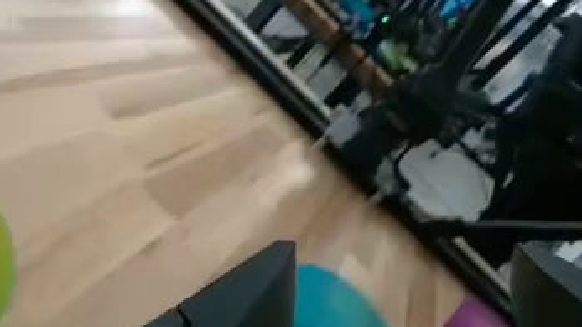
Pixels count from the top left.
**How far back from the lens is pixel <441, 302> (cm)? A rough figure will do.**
Estimated at 64 cm.

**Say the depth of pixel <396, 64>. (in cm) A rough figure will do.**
Estimated at 181 cm.

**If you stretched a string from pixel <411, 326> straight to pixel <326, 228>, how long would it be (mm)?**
The distance is about 133 mm.

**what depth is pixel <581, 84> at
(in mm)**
Looks like 474 mm.

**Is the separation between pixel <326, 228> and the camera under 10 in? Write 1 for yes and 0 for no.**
0

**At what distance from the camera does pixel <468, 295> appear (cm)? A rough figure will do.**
Depth: 73 cm.

